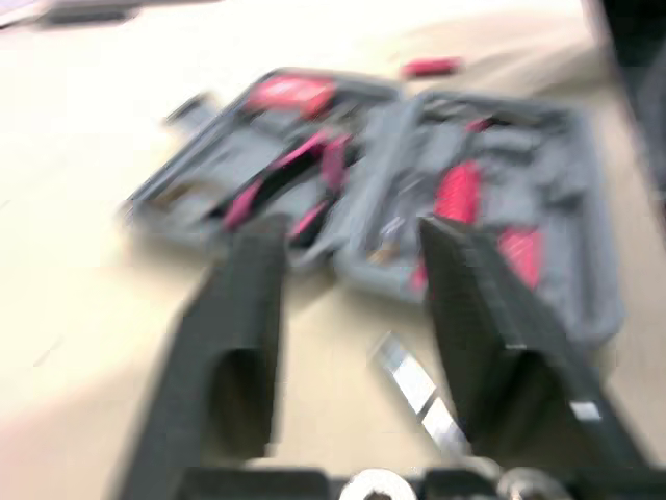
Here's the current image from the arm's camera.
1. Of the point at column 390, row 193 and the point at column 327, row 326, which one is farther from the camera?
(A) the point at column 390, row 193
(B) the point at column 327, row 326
(A)
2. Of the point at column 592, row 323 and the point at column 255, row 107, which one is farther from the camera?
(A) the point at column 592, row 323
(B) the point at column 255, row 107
(B)
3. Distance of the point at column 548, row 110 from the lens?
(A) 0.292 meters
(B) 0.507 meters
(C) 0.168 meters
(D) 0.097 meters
(A)
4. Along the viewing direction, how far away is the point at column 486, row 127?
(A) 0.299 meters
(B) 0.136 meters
(A)
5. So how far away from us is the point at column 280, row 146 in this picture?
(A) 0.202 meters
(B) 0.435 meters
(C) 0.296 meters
(C)
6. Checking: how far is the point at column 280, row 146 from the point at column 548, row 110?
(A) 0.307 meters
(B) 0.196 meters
(B)
